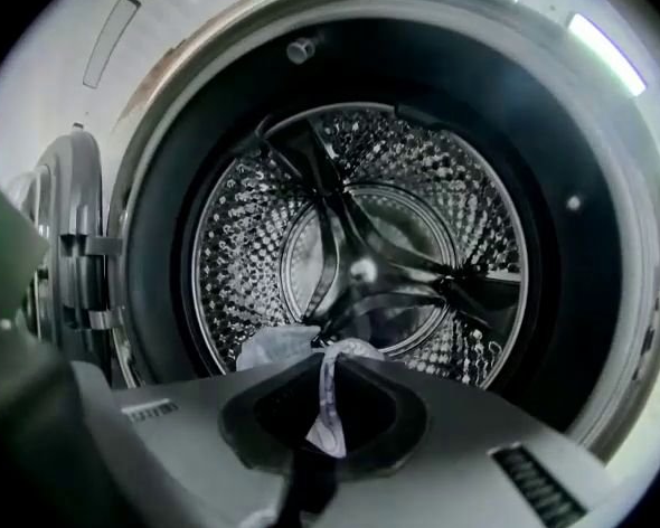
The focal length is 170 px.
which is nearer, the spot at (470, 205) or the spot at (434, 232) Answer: The spot at (470, 205).
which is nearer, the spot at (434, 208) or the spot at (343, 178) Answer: The spot at (434, 208).
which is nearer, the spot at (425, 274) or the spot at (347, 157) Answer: The spot at (347, 157).
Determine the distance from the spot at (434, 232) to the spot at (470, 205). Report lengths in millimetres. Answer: 159 mm.
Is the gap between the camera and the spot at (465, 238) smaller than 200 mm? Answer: No.
